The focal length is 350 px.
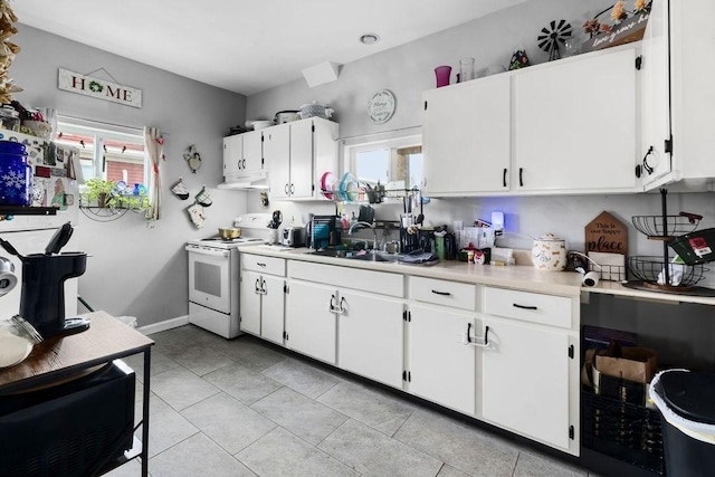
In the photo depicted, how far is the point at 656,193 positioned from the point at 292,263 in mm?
2460

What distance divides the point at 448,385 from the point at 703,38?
1.92m

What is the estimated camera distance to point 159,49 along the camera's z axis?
10.3 ft

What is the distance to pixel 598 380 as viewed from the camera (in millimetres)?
1727

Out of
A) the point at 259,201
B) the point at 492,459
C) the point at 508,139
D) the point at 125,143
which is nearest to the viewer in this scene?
the point at 492,459

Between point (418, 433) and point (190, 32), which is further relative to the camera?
point (190, 32)

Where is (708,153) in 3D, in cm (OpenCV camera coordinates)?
(122, -30, 121)

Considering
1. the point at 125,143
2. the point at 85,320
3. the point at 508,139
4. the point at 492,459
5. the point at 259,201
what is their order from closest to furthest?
the point at 85,320 < the point at 492,459 < the point at 508,139 < the point at 125,143 < the point at 259,201

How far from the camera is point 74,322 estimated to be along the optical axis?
134cm

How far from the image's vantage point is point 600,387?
1717 millimetres

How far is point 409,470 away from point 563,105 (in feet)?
6.99

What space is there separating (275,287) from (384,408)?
1.35 m

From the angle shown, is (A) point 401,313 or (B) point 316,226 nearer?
(A) point 401,313

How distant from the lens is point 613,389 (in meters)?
1.69

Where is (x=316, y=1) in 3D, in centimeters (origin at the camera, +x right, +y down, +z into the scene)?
(-29, -166, 242)

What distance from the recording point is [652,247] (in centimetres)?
200

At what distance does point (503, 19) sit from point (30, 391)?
10.5 feet

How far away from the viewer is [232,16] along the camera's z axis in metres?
2.60

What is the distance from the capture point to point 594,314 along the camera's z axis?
216cm

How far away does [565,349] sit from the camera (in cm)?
171

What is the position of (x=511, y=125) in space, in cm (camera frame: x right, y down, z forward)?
(95, -70, 214)

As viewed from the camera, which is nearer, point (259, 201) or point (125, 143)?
point (125, 143)

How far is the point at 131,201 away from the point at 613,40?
12.8ft
